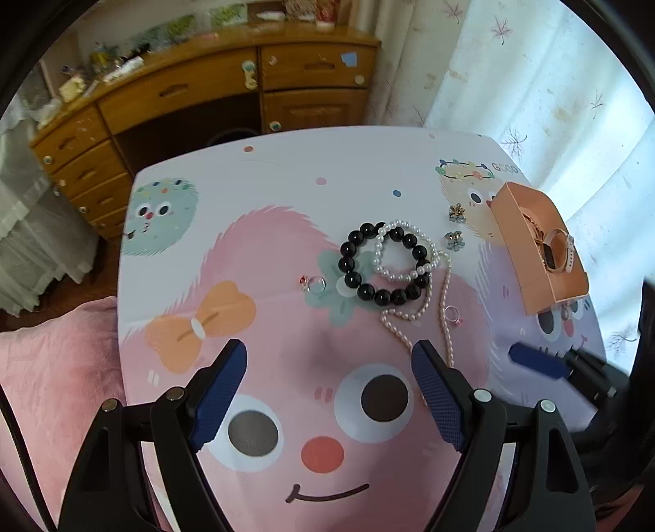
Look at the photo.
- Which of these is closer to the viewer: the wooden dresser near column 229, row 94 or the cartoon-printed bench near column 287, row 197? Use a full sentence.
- Comparing the wooden dresser near column 229, row 94 with the cartoon-printed bench near column 287, row 197, the nearer to the camera is the cartoon-printed bench.
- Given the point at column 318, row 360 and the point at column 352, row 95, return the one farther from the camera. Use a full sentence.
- Between the point at column 318, row 360 and the point at column 352, row 95, the more distant from the lens is the point at column 352, row 95.
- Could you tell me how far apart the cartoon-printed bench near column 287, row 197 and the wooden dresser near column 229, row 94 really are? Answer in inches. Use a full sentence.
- distance from the cartoon-printed bench near column 287, row 197 to the wooden dresser near column 229, row 94 is roughly 22.1 inches
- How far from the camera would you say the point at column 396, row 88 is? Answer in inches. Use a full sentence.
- The depth at the point at column 396, row 88 is 21.0 inches.
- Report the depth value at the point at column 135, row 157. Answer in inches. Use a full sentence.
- The point at column 135, row 157 appears at a camera distance of 24.6 inches.
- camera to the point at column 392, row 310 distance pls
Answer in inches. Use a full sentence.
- The distance between the lens and the point at column 392, row 310 is 8.6 inches.
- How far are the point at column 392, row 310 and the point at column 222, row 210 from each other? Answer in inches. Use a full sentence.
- Going straight from the point at column 392, row 310 to the point at column 222, row 210 covers 7.9 inches.
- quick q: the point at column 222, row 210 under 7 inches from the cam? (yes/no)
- No
